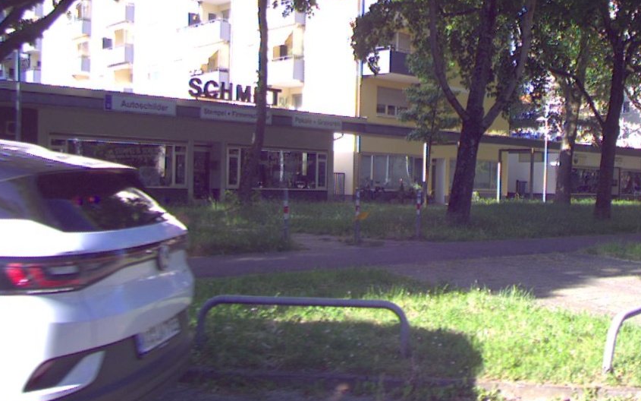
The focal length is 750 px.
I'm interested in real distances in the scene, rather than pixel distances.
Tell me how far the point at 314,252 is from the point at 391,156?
26817 mm

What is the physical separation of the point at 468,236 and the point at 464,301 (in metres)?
7.37

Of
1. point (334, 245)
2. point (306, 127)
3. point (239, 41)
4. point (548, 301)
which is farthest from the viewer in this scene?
point (239, 41)

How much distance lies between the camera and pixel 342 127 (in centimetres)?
3033

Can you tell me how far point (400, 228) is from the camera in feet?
50.6

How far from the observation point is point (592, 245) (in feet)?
44.4

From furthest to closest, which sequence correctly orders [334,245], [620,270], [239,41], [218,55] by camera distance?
[218,55]
[239,41]
[334,245]
[620,270]

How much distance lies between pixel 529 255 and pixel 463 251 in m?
1.09

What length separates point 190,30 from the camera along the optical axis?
152 feet

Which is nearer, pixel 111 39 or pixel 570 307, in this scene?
pixel 570 307

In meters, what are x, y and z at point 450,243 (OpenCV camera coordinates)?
(2.35, 0.74, 13.37)

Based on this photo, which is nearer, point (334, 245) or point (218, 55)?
point (334, 245)

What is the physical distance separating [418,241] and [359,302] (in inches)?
241

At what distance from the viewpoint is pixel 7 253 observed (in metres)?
3.20

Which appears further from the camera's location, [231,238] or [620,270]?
[231,238]

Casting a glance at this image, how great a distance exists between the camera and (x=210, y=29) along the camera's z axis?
146 ft

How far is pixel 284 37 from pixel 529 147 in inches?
546

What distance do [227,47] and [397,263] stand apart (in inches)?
1499

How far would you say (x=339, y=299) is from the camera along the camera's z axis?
795 centimetres

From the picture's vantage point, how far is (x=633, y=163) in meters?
49.4

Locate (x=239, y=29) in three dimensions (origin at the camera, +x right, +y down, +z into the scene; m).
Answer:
(-4.61, -9.52, 43.75)

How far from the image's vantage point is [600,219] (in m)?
18.9

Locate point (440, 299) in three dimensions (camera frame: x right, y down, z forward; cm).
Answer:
(129, 102, 801)
